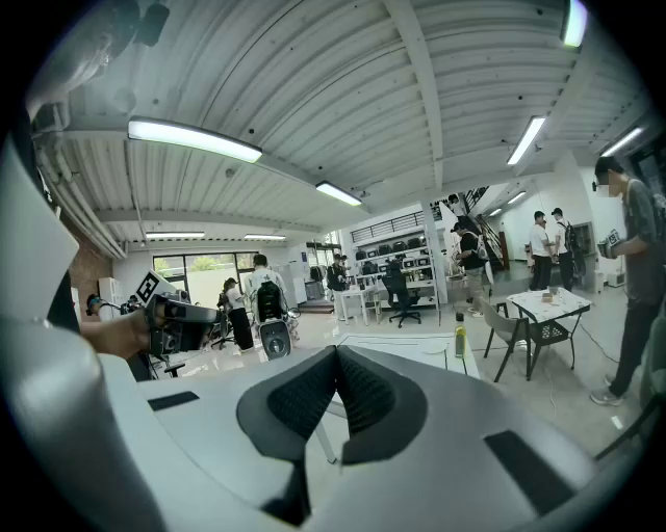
What depth would a depth sensor at the camera report for the spot at (382, 195)? Tell me briefly.
Somewhere near 3.80 m.
Is the spot at (336, 207) more distant from the camera than 1.8 m?
yes
Give me the depth of the spot at (230, 255). Tell me briefly.
The camera is 4.73 m from the spot at (230, 255).
What distance is the spot at (224, 360) from the camera at? Tell me briefly.
2.44 m or so.
What is the depth value of the spot at (429, 218)? Tell me briefly.
Roughly 3.61 m.
